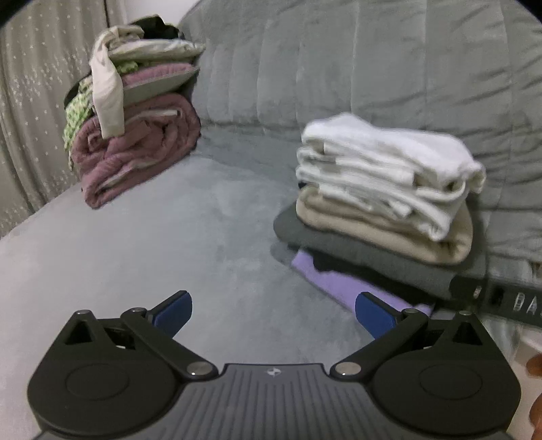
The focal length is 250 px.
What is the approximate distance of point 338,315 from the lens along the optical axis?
301 millimetres

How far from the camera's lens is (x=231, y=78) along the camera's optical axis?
2.127 ft

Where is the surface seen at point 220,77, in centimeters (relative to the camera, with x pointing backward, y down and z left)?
(-69.1, -50.3, 17.3)

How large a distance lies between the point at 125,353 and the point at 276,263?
1.102 feet

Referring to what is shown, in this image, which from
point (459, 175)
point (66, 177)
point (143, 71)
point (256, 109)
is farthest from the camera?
point (66, 177)

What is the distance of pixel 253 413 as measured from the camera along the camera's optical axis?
0.140ft

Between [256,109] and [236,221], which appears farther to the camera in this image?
[256,109]

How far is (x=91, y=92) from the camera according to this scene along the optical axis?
61.8 centimetres

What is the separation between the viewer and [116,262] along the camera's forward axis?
18.38 inches

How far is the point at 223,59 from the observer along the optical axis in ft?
2.191

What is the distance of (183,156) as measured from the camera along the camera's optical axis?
2.990 feet

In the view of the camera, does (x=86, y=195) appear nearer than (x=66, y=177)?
Yes

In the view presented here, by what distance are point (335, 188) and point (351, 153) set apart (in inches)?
1.69

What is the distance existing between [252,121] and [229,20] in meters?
0.402

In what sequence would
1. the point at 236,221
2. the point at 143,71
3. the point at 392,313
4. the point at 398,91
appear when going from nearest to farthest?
the point at 392,313
the point at 398,91
the point at 236,221
the point at 143,71

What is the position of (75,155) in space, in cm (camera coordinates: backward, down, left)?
(-66.5, -27.6, 71.9)

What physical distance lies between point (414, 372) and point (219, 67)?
2.922 ft

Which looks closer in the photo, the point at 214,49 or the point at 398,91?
the point at 398,91

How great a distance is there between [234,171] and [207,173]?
0.102m

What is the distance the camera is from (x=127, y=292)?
1.278 feet

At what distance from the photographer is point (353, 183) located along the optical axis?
0.232 m

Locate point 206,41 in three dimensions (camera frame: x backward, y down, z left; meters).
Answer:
(-0.733, -0.731, 0.259)

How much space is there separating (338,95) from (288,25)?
0.823ft
